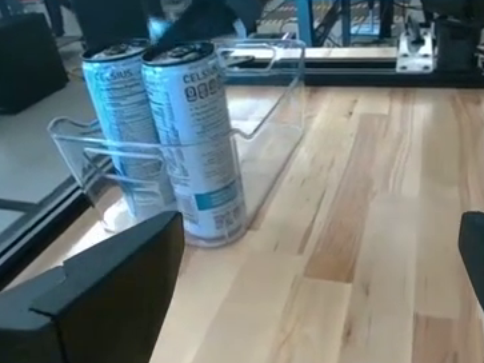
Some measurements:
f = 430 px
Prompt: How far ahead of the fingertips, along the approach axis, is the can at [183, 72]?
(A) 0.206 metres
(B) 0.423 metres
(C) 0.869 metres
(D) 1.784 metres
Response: (A) 0.206 metres

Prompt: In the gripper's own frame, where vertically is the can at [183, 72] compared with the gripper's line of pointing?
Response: 0.008 metres up

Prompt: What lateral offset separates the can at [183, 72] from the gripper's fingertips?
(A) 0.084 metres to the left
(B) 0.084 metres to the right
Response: (A) 0.084 metres to the left

